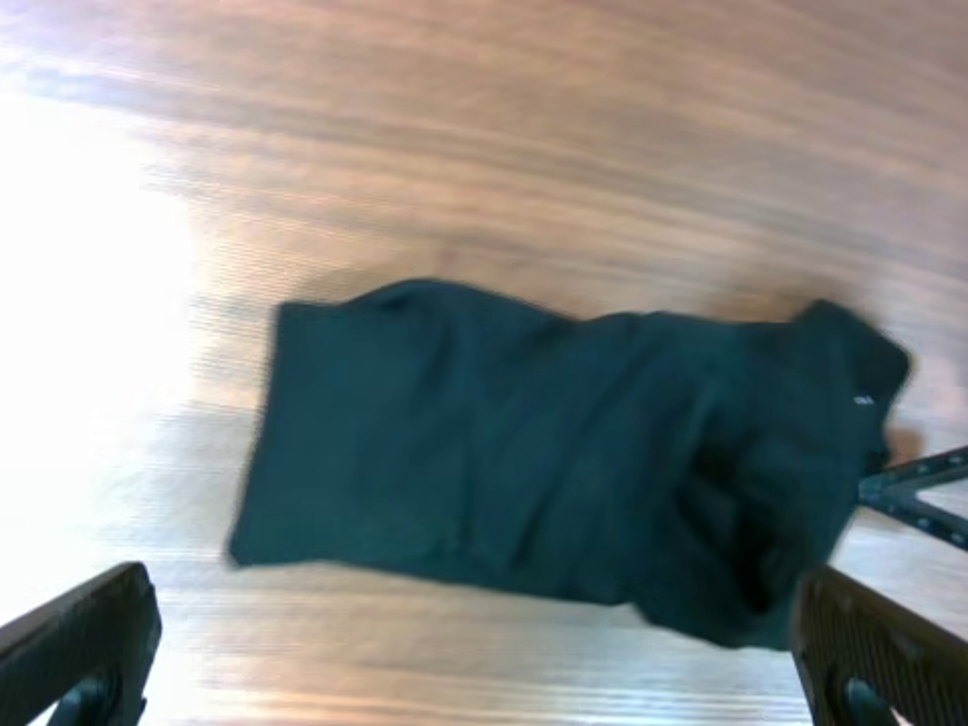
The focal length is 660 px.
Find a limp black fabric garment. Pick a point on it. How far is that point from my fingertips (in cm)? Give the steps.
Where the fingertips would meet: pixel (472, 596), depth ≈ 9.5 cm
Limp black fabric garment: pixel (614, 460), depth ≈ 34.9 cm
Forward = object depth - fingertip depth = 34.9 - 9.5 = 25.4 cm
Right of the fingertips ≈ 7.3 cm
Down from the fingertips ≈ 1.8 cm
Total distance = √(forward² + right² + down²) = √(25.4² + 7.3² + 1.8²) = 26.5 cm
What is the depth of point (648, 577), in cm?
35.5
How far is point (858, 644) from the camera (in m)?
0.079
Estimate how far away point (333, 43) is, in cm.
32.6
